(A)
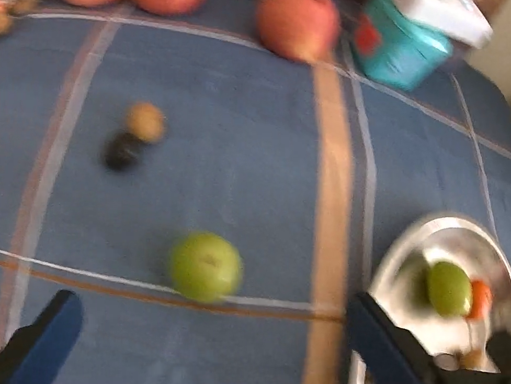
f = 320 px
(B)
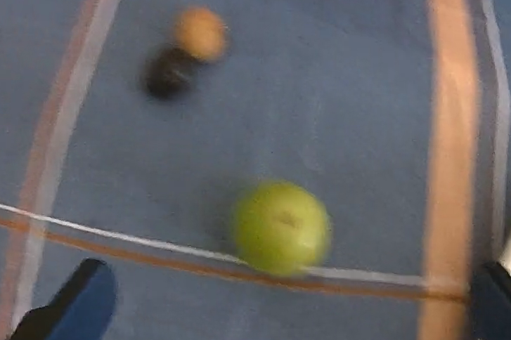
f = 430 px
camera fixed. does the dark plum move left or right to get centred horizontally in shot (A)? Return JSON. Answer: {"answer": "right"}
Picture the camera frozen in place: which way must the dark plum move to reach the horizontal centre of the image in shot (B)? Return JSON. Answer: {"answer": "right"}
